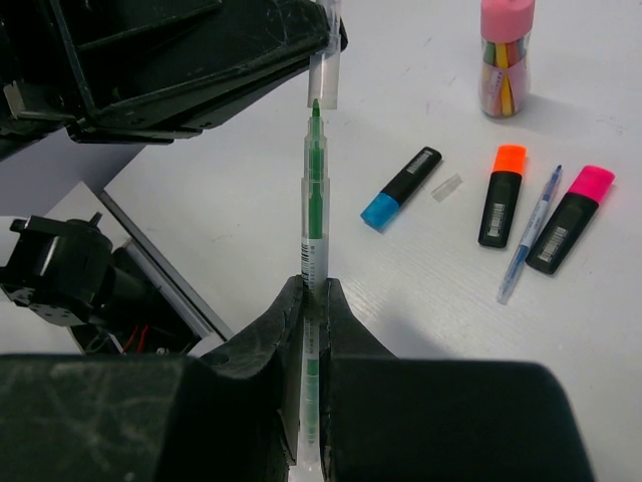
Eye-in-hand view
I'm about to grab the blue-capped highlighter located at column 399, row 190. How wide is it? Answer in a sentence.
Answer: The blue-capped highlighter located at column 399, row 190 has a width of 0.026 meters.
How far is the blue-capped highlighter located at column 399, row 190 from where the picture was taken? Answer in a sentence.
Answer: Measured from the camera, the blue-capped highlighter located at column 399, row 190 is 0.397 meters away.
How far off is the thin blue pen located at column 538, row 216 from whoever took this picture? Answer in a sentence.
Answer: The estimated depth of the thin blue pen located at column 538, row 216 from the camera is 0.340 meters.
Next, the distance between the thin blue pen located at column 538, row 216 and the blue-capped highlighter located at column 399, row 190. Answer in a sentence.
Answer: The estimated distance from the blue-capped highlighter located at column 399, row 190 to the thin blue pen located at column 538, row 216 is 0.128 meters.
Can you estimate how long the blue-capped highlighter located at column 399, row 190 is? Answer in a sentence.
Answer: Taking its longest dimension, the blue-capped highlighter located at column 399, row 190 measures about 0.106 meters.
